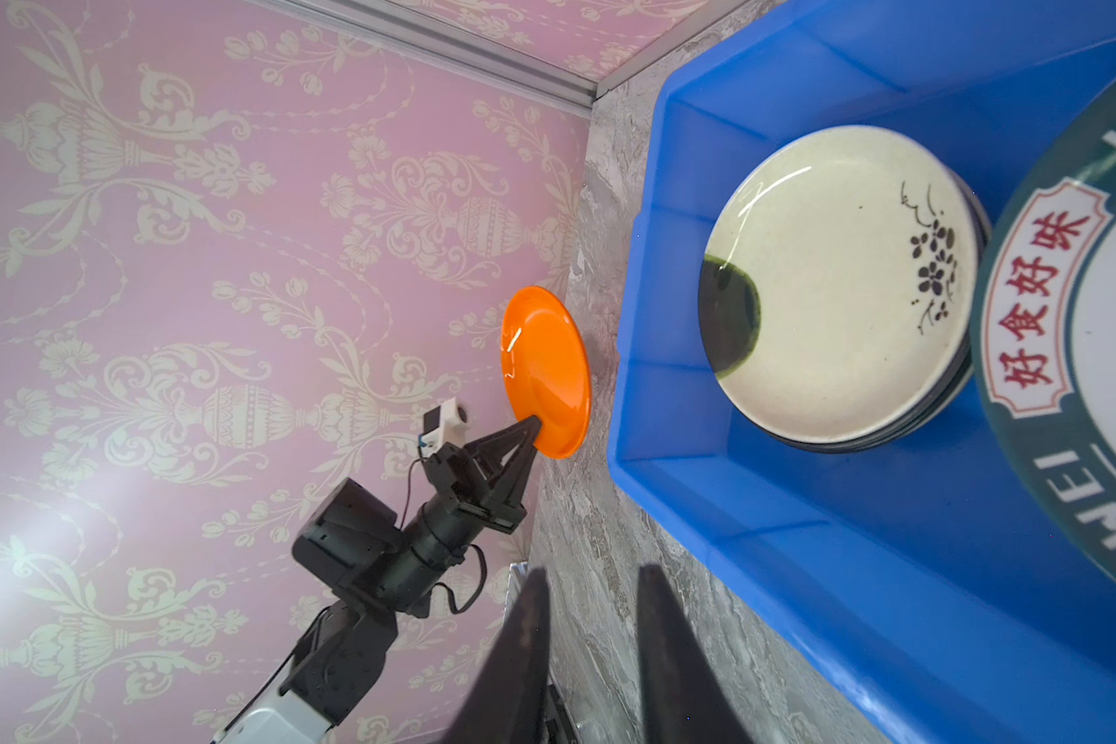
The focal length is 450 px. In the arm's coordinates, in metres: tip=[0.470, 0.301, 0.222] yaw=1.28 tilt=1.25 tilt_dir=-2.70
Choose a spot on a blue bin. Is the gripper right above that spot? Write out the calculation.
Blue bin: pixel (894, 552)
Going straight down, the gripper lands at: (1028, 541)
Error right in the picture ≈ -0.054 m
Error up in the picture ≈ -0.009 m
Picture right, in the arm's axes = (cos(yaw), sin(yaw)) = (cos(1.28), sin(1.28)) = (0.287, 0.958)
Picture up, in the arm's axes = (-sin(yaw), cos(yaw)) = (-0.958, 0.287)
Move = error right * picture right + error up * picture up = -0.054 * (0.287, 0.958) + (-0.009) * (-0.958, 0.287) = (-0.007, -0.054) m
Target = tip + move = (0.470, 0.301) + (-0.007, -0.054) = (0.463, 0.247) m
Distance to move = sqrt((-0.007)^2 + (-0.054)^2) = 0.054 m
Lined up (within 0.02 m)? 0.054 >= 0.02, so no
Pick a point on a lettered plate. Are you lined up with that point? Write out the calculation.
Lettered plate: pixel (1098, 322)
Going straight down, the gripper lands at: (1028, 541)
Error right in the picture ≈ 0.045 m
Error up in the picture ≈ 0.069 m
Picture right, in the arm's axes = (cos(yaw), sin(yaw)) = (cos(1.28), sin(1.28)) = (0.287, 0.958)
Picture up, in the arm's axes = (-sin(yaw), cos(yaw)) = (-0.958, 0.287)
Move = error right * picture right + error up * picture up = 0.045 * (0.287, 0.958) + 0.069 * (-0.958, 0.287) = (-0.053, 0.063) m
Target = tip + move = (0.470, 0.301) + (-0.053, 0.063) = (0.417, 0.364) m
Distance to move = sqrt((-0.053)^2 + 0.063^2) = 0.082 m
Lined up (within 0.02 m)? 0.082 >= 0.02, so no
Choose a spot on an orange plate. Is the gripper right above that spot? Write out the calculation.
Orange plate: pixel (545, 358)
Going straight down, the gripper lands at: (1028, 541)
Error right in the picture ≈ -0.298 m
Error up in the picture ≈ 0.135 m
Picture right, in the arm's axes = (cos(yaw), sin(yaw)) = (cos(1.28), sin(1.28)) = (0.287, 0.958)
Picture up, in the arm's axes = (-sin(yaw), cos(yaw)) = (-0.958, 0.287)
Move = error right * picture right + error up * picture up = -0.298 * (0.287, 0.958) + 0.135 * (-0.958, 0.287) = (-0.215, -0.247) m
Target = tip + move = (0.470, 0.301) + (-0.215, -0.247) = (0.255, 0.054) m
Distance to move = sqrt((-0.215)^2 + (-0.247)^2) = 0.327 m
Lined up (within 0.02 m)? 0.327 >= 0.02, so no
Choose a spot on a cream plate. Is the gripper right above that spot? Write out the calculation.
Cream plate: pixel (837, 284)
Going straight down, the gripper lands at: (1028, 541)
Error right in the picture ≈ -0.043 m
Error up in the picture ≈ 0.118 m
Picture right, in the arm's axes = (cos(yaw), sin(yaw)) = (cos(1.28), sin(1.28)) = (0.287, 0.958)
Picture up, in the arm's axes = (-sin(yaw), cos(yaw)) = (-0.958, 0.287)
Move = error right * picture right + error up * picture up = -0.043 * (0.287, 0.958) + 0.118 * (-0.958, 0.287) = (-0.125, -0.007) m
Target = tip + move = (0.470, 0.301) + (-0.125, -0.007) = (0.345, 0.294) m
Distance to move = sqrt((-0.125)^2 + (-0.007)^2) = 0.125 m
Lined up (within 0.02 m)? 0.125 >= 0.02, so no
